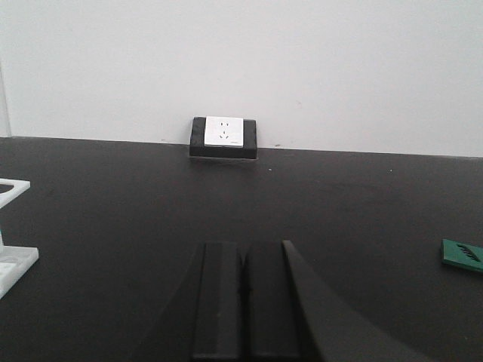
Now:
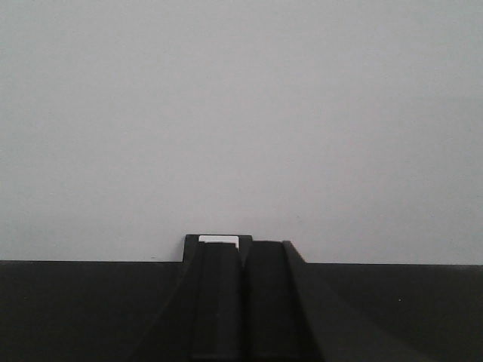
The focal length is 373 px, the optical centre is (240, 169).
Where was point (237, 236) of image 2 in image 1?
[242, 119]
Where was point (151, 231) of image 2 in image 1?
[161, 113]
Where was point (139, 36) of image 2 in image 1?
out of view
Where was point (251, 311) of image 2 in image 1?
on the gripper
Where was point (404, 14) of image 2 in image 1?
out of view
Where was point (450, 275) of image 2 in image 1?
[441, 156]
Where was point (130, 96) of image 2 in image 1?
out of view
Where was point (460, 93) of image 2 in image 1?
out of view
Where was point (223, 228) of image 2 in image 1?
[228, 111]
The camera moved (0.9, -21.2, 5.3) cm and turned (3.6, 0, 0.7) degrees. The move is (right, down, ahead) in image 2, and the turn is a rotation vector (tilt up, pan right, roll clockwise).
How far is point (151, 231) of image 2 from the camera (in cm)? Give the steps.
In image 1: (161, 113)
Lens distortion: small
With the camera's turn undone = (161, 113) rotated by (-3.6, 0, -0.7) degrees = (161, 138)
Shift in y = 138 - 231 = -93 px
Pixels from centre = 138 - 169 = -31 px
Depth = (focal length · move down - pixels from centre · move ahead) / shift = (373 · (-21.2) - (-31) · 5.3) / (-93) = (-7907.6 - (-164.3)) / (-93) = -7743.3 / (-93) = 83.3 cm
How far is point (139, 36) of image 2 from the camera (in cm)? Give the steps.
In image 1: out of view, so can't triangulate
Depth by eye ≈ 69.8 cm
